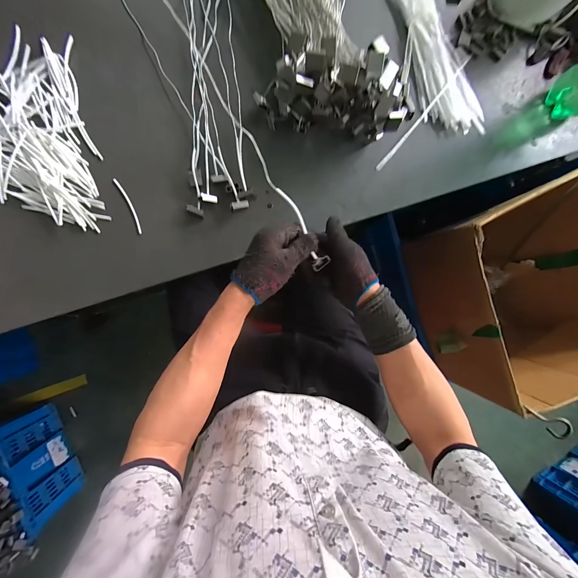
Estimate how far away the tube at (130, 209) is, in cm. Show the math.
Edges: (114, 178), (142, 233)
Real span ≈ 12.3 cm
Span in pixels = √((142 − 114)² + (233 − 178)²) = 62 px
Focal length ≈ 280 px
Depth = focal length × real span ÷ span in pixels = 280 × 12.3 ÷ 62 = 55.5 cm
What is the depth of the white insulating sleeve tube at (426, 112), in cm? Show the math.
Edges: (470, 57), (376, 171)
Real span ≈ 33.6 cm
Span in pixels = √((470 − 376)² + (171 − 57)²) = 148 px
Depth = focal length × real span ÷ span in pixels = 280 × 33.6 ÷ 148 = 63.6 cm
